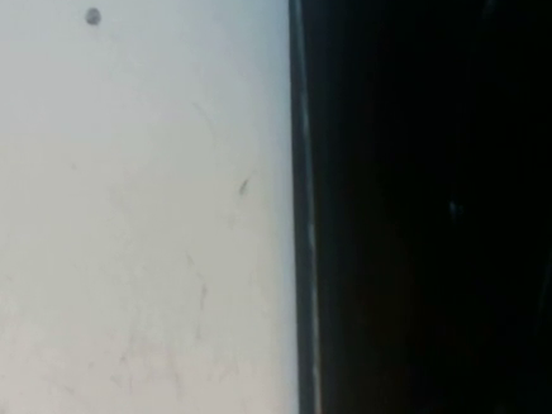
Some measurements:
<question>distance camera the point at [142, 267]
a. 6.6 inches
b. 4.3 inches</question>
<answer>a.</answer>
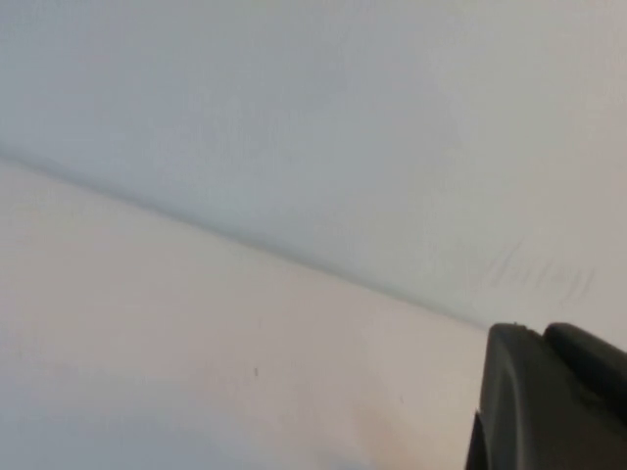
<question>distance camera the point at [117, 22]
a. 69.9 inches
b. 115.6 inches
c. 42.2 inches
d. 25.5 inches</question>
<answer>d.</answer>
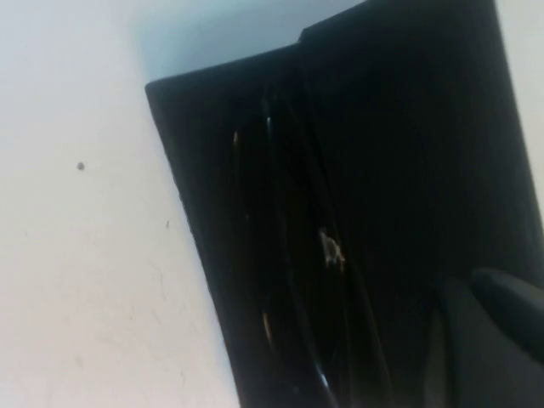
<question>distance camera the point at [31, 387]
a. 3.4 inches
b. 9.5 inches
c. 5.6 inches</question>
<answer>b.</answer>
